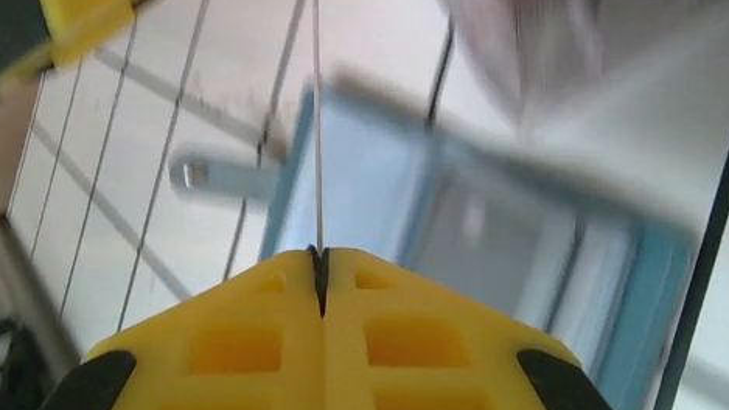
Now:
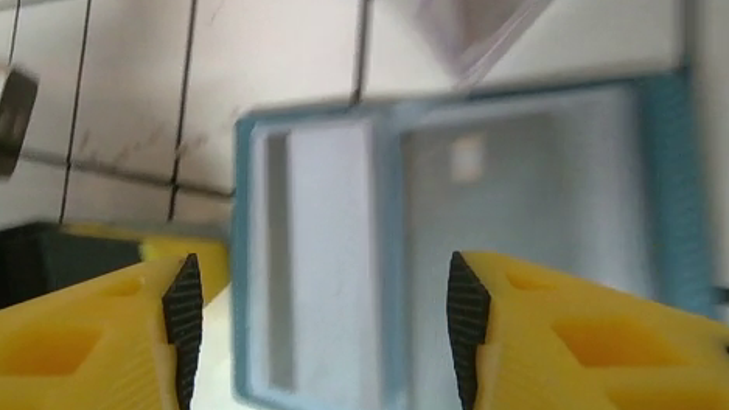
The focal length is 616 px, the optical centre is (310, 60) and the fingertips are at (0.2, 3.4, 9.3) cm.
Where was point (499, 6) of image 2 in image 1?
[558, 80]
